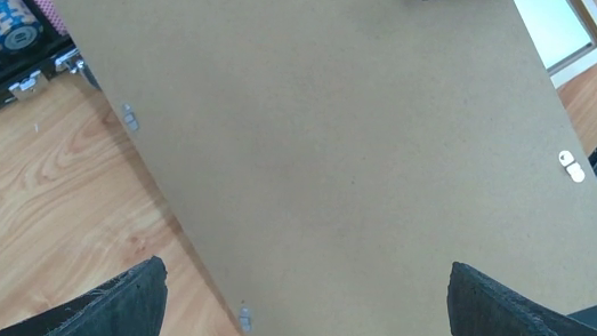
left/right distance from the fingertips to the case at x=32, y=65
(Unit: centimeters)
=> 22.5 cm left.
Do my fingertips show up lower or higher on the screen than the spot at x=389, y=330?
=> Higher.
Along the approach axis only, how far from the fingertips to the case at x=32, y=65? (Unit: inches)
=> About 10.4 in.
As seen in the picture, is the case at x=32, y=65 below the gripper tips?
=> No.
